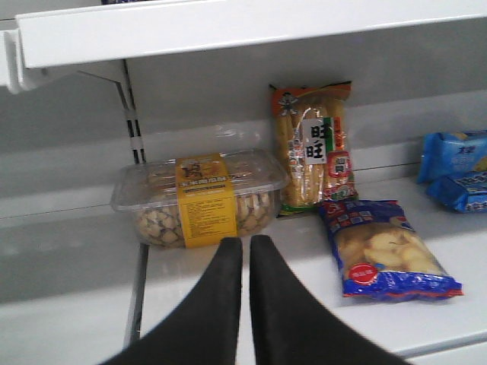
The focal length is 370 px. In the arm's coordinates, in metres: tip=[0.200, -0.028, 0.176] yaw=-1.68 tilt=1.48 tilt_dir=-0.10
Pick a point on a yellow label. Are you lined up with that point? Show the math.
Yellow label: at (203, 182)
Going straight down, the gripper lands: below the image
Error right in the image ~ -0.063 m
Error up in the image ~ 0.353 m
Image right, in the arm's axes = (cos(yaw), sin(yaw)) = (cos(-1.68), sin(-1.68)) = (-0.109, -0.994)
Image up, in the arm's axes = (-sin(yaw), cos(yaw)) = (0.994, -0.109)
Move = error right * image right + error up * image up = -0.063 * (-0.109, -0.994) + 0.353 * (0.994, -0.109) = (0.358, 0.024) m
Target = tip + move = (0.200, -0.028) + (0.358, 0.024) = (0.558, -0.004) m
Length of the move = sqrt(0.358**2 + 0.024**2) = 0.359 m
Lined up (within 0.02 m)? 0.359 >= 0.02, so no
